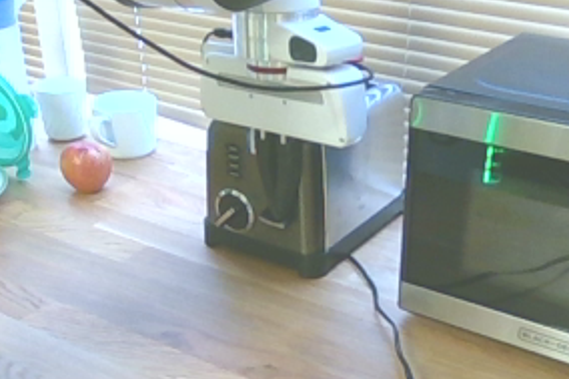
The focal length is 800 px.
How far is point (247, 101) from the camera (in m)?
0.826
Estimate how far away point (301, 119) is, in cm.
78.9
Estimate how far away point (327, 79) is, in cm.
74.3
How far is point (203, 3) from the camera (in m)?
0.677
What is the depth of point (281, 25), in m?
0.743
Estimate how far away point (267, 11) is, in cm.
74.6
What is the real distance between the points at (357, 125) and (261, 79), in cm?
11.8
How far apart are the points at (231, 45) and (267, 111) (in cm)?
8.4
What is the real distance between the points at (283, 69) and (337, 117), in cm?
7.4
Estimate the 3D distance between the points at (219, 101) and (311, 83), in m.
0.131
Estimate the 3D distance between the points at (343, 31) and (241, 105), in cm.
13.9
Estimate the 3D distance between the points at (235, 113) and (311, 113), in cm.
10.4
